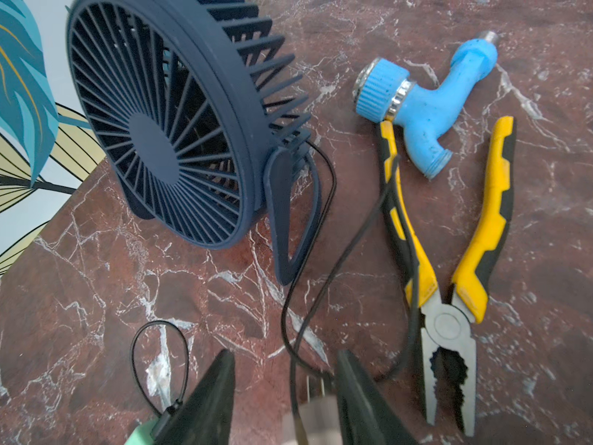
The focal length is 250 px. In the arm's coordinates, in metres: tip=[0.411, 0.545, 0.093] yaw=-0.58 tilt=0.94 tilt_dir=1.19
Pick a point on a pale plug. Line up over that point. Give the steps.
Pale plug: at (313, 416)
Spot straight below the gripper: (314, 357)
Offset right in the image ≈ -0.002 m
Offset up in the image ≈ -0.029 m
Image right, in the arm's axes = (cos(yaw), sin(yaw)) = (cos(-0.58), sin(-0.58)) = (0.836, -0.548)
Image up, in the arm's axes = (-sin(yaw), cos(yaw)) = (0.548, 0.836)
Move = offset right * image right + offset up * image up = -0.002 * (0.836, -0.548) + (-0.029) * (0.548, 0.836) = (-0.018, -0.023) m
New position = tip + move = (0.411, 0.545) + (-0.018, -0.023) = (0.393, 0.522) m
Length of the move = sqrt((-0.018)^2 + (-0.023)^2) = 0.029 m
Lined up already (within 0.02 m)? 0.029 >= 0.02, so no
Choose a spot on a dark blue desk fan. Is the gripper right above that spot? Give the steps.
Dark blue desk fan: at (165, 146)
Spot straight below the gripper: (314, 357)
Offset right in the image ≈ -0.057 m
Offset up in the image ≈ 0.091 m
Image right, in the arm's axes = (cos(yaw), sin(yaw)) = (cos(-0.58), sin(-0.58)) = (0.836, -0.548)
Image up, in the arm's axes = (-sin(yaw), cos(yaw)) = (0.548, 0.836)
Move = offset right * image right + offset up * image up = -0.057 * (0.836, -0.548) + 0.091 * (0.548, 0.836) = (0.002, 0.107) m
New position = tip + move = (0.411, 0.545) + (0.002, 0.107) = (0.413, 0.652) m
Length of the move = sqrt(0.002^2 + 0.107^2) = 0.107 m
Lined up (within 0.02 m)? 0.107 >= 0.02, so no
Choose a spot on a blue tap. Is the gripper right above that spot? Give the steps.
Blue tap: at (422, 101)
Spot straight below the gripper: (314, 357)
Offset right in the image ≈ 0.085 m
Offset up in the image ≈ 0.147 m
Image right, in the arm's axes = (cos(yaw), sin(yaw)) = (cos(-0.58), sin(-0.58)) = (0.836, -0.548)
Image up, in the arm's axes = (-sin(yaw), cos(yaw)) = (0.548, 0.836)
Move = offset right * image right + offset up * image up = 0.085 * (0.836, -0.548) + 0.147 * (0.548, 0.836) = (0.152, 0.076) m
New position = tip + move = (0.411, 0.545) + (0.152, 0.076) = (0.563, 0.621) m
Length of the move = sqrt(0.152^2 + 0.076^2) = 0.170 m
Lined up (within 0.02 m)? 0.170 >= 0.02, so no
